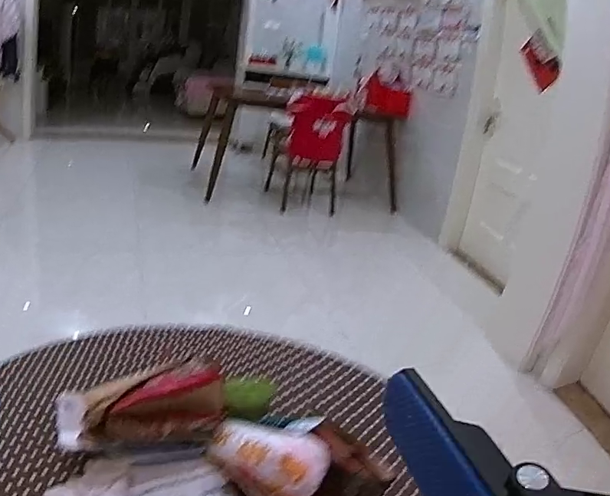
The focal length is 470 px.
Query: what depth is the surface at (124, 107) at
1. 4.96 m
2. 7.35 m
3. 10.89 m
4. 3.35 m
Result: 1.
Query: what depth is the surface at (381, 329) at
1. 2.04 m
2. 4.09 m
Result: 1.
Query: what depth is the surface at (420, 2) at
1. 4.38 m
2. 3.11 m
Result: 2.
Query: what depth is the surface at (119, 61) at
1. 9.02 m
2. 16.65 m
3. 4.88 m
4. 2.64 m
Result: 3.
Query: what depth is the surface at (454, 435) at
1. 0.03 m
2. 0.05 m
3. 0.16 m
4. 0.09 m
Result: 4.
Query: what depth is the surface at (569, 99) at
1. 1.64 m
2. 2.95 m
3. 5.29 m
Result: 1.
